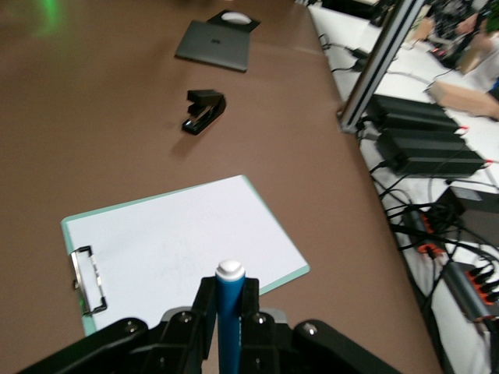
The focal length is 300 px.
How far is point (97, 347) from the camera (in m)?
0.100
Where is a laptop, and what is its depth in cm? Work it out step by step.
Location: (208, 43)
Edge pixels: (182, 37), (248, 52)
Apparent span = sqrt((248 - 182)^2 + (52 - 37)^2) = 68 px
Real span: about 20.9 cm
Distance from the camera = focal length * real span / apparent span = 300 * 20.9 / 68 = 92.2 cm
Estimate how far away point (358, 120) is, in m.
0.808
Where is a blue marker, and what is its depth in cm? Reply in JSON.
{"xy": [229, 274], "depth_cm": 14.3}
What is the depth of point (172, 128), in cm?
63.4
